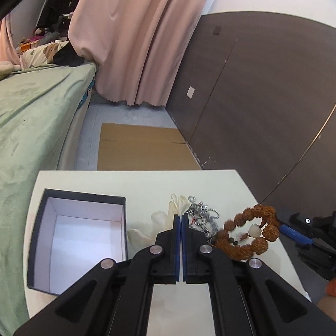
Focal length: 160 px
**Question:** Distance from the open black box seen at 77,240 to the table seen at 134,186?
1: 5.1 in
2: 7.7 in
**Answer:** 1: 5.1 in

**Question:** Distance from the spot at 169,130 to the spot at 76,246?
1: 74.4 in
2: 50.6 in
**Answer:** 2: 50.6 in

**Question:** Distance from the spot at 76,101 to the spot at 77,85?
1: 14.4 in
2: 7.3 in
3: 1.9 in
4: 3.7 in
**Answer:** 4: 3.7 in

